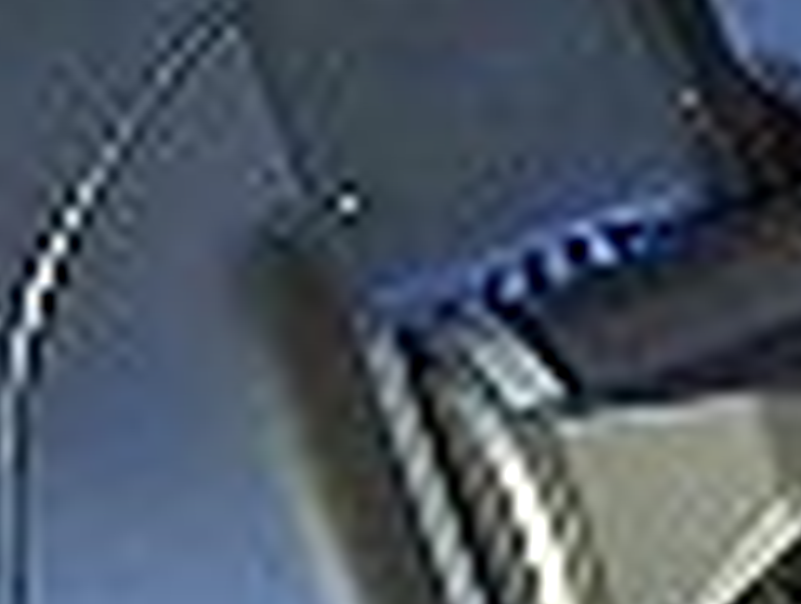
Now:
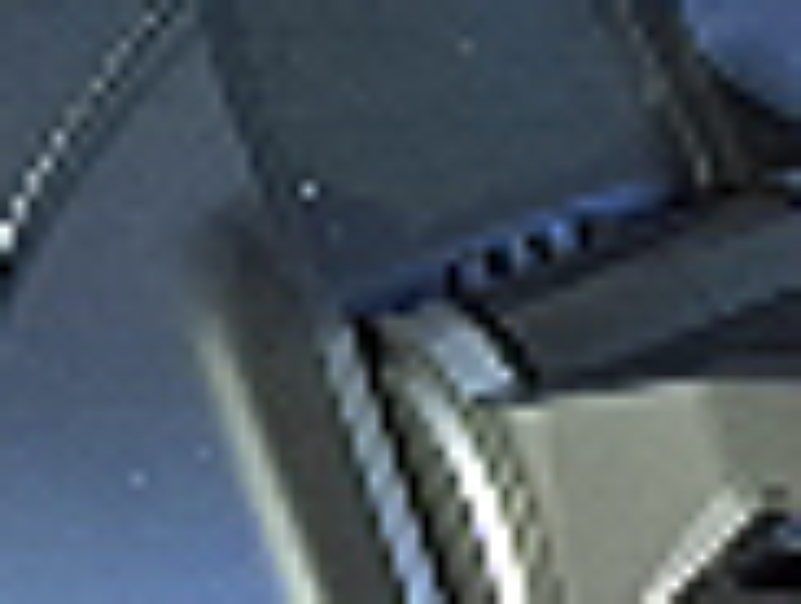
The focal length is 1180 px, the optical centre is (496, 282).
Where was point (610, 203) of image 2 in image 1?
[646, 215]
